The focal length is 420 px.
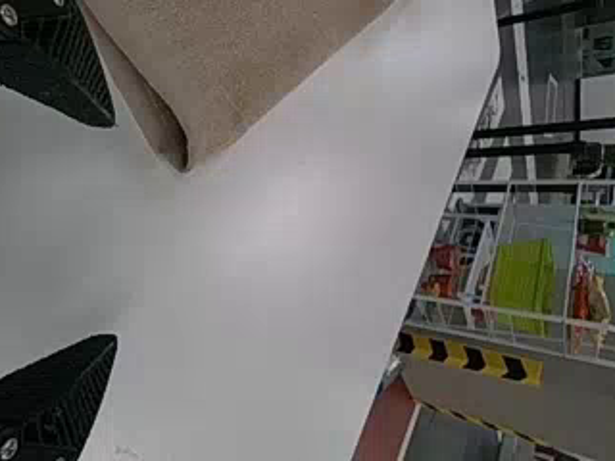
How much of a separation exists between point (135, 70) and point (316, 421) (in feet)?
1.246

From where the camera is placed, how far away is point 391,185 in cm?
56.6

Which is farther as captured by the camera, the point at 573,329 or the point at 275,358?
the point at 573,329

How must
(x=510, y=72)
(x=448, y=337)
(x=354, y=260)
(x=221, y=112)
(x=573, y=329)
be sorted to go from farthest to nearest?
(x=510, y=72) → (x=448, y=337) → (x=573, y=329) → (x=354, y=260) → (x=221, y=112)

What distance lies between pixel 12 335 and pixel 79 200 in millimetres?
79

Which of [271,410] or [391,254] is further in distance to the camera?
[391,254]

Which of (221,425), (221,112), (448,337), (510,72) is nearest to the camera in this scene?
(221,112)

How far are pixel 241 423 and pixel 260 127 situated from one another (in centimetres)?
25.2

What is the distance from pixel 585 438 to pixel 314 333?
2.566m

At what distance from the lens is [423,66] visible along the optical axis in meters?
0.635

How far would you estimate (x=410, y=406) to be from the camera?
299.2 centimetres

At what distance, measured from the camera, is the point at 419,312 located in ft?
6.288

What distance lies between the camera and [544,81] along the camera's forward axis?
6969 mm

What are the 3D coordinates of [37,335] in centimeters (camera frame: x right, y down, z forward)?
(-14.6, 5.7, 21.5)

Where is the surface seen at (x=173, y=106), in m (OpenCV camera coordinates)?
(-0.086, -0.079, 0.261)

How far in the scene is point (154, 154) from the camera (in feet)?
0.883

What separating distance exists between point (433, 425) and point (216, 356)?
140.21 inches

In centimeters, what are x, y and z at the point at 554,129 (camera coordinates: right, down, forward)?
(124.5, -51.1, 217.7)

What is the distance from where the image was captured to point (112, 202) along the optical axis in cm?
24.6

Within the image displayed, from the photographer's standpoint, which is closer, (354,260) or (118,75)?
(118,75)

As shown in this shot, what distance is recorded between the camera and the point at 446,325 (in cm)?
201.2

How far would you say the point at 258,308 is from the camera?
0.362 metres

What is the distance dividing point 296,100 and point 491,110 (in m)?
4.499
